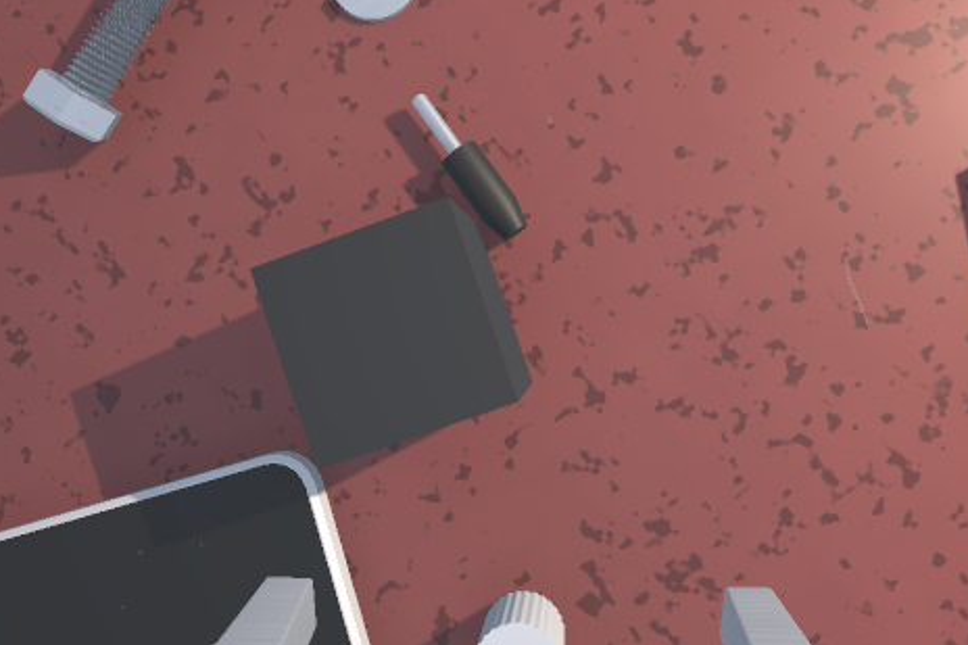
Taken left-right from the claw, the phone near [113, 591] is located 11 centimetres left.
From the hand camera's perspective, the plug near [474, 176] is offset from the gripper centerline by 6 centimetres up.
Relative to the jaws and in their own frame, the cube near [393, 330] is 3 centimetres left, 3 centimetres up and 4 centimetres forward.
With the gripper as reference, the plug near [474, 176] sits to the left.
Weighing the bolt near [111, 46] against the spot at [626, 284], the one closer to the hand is the spot at [626, 284].
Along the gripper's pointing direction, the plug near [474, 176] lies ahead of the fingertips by 8 centimetres.
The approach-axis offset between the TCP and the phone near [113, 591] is 6 centimetres.
